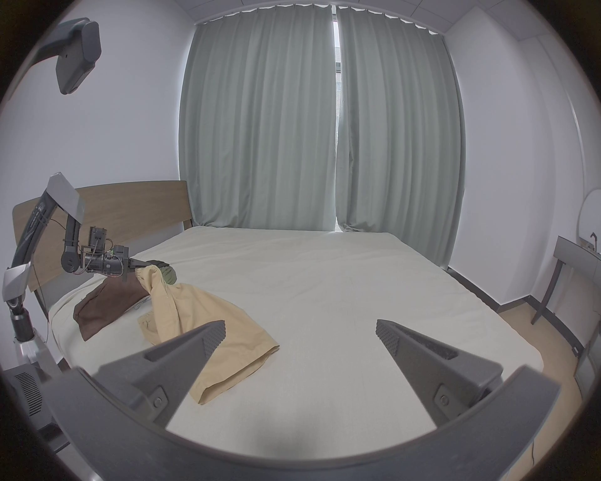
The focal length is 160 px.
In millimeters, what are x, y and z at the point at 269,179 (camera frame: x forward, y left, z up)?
(1365, 269, 541)

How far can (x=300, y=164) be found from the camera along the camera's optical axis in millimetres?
1300

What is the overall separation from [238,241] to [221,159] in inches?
32.10

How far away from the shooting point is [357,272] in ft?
2.405

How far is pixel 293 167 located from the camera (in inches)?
51.65

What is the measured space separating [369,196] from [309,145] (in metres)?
0.672

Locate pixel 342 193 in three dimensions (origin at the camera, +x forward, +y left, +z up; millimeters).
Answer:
(1355, -367, 417)

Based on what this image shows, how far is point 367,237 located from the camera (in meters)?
1.305

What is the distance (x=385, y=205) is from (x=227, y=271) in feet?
4.625

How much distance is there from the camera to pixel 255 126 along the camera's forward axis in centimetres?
120.9

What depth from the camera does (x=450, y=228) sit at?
1307 mm

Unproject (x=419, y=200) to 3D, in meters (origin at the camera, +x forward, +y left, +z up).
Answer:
(1.280, -1.109, 0.378)

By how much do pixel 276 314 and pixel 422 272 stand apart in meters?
0.751

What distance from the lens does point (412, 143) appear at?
115.0 cm

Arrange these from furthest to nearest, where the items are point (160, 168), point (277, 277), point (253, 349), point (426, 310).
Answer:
point (160, 168)
point (277, 277)
point (426, 310)
point (253, 349)

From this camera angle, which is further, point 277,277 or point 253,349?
point 277,277

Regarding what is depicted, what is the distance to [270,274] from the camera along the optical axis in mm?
705

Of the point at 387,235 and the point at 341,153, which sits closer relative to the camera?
the point at 341,153

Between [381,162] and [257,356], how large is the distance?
4.974 feet

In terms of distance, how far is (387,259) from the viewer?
87.2 cm

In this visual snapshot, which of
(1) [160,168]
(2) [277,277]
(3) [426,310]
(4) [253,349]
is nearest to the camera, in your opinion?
(4) [253,349]

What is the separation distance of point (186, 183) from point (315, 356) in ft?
5.793

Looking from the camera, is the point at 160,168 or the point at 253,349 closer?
the point at 253,349
